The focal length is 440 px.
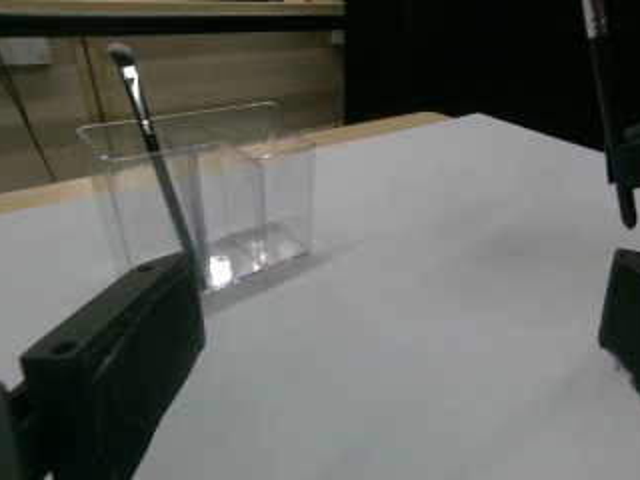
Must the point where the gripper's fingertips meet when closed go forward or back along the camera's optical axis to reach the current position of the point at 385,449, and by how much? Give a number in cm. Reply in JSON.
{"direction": "forward", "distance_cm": 8.6}

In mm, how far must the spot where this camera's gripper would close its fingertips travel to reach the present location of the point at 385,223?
271

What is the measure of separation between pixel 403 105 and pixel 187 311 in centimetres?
161.8

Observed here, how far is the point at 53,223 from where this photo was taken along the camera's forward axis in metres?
0.363

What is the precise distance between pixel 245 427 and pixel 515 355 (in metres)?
0.158

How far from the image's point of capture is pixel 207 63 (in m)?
1.516

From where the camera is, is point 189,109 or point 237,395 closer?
point 237,395

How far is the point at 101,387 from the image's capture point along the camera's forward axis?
0.061 m

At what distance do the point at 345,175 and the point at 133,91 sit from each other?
24.1cm

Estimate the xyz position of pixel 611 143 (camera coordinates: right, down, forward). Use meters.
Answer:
(0.138, -0.046, 0.194)

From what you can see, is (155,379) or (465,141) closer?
(155,379)

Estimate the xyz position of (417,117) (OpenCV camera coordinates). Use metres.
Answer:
(0.166, -0.210, 0.728)

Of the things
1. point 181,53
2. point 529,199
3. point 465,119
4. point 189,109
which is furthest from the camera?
point 189,109

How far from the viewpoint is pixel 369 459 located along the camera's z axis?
0.639 ft

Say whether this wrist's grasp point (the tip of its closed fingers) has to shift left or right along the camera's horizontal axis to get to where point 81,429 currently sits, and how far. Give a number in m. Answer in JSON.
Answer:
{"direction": "left", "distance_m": 0.051}

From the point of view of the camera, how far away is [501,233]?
1.211ft

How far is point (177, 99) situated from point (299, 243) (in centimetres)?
136.5

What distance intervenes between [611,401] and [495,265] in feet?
0.421

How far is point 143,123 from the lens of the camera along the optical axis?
10.63 inches

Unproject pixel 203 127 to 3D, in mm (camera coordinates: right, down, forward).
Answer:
(-78, -76, 298)

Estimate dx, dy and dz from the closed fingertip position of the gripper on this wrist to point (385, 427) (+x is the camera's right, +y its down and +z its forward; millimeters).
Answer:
(12, 83, 96)

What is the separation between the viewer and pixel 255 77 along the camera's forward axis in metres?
1.647

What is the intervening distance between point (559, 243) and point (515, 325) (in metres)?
0.129

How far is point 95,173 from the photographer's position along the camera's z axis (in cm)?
24.9

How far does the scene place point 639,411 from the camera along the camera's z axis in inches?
8.47

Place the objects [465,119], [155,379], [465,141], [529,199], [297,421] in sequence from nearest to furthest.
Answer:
1. [155,379]
2. [297,421]
3. [529,199]
4. [465,141]
5. [465,119]

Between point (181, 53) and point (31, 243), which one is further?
point (181, 53)
